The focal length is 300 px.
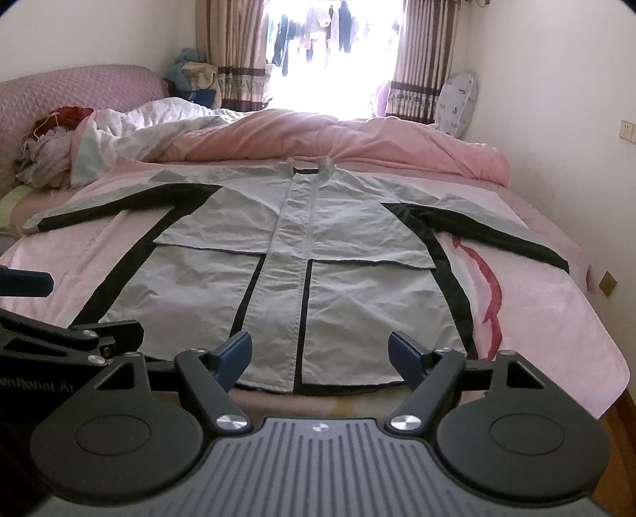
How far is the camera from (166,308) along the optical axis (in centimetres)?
35.0

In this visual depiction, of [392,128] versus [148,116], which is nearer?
[392,128]

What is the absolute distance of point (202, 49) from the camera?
2.079 m

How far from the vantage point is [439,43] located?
2042 mm

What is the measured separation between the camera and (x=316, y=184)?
0.705m

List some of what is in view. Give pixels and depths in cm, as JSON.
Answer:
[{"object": "white patterned cushion", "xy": [457, 103], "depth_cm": 224.1}]

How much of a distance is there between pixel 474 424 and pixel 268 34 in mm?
3098

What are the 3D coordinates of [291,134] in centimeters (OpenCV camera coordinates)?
(-12.3, -47.8, 96.2)

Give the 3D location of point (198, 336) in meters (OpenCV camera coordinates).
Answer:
(-0.150, 0.079, 0.319)

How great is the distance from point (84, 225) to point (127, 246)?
211 mm

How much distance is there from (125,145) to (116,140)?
0.186ft

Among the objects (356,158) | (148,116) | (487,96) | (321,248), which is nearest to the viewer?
(321,248)

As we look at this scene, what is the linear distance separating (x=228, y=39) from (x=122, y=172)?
2.124 m

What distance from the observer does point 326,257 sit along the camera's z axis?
0.466 metres

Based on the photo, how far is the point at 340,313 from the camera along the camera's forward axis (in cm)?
35.5

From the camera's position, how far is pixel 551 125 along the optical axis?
1.219 m

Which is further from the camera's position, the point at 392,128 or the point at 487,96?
the point at 487,96

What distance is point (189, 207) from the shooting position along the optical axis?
22.70 inches
